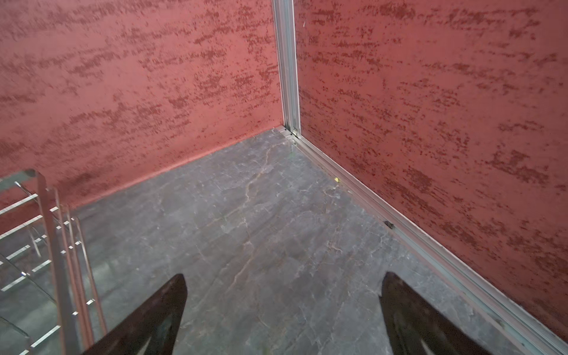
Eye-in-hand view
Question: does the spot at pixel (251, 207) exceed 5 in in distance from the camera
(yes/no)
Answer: yes

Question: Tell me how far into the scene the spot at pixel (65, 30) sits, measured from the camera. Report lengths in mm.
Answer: 282 mm

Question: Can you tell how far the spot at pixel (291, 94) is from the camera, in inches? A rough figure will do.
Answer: 19 in

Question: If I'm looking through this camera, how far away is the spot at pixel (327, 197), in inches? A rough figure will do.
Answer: 13 in

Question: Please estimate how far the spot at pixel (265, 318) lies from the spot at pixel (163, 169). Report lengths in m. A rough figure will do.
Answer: 0.37 m

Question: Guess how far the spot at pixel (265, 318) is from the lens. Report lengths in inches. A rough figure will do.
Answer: 9 in

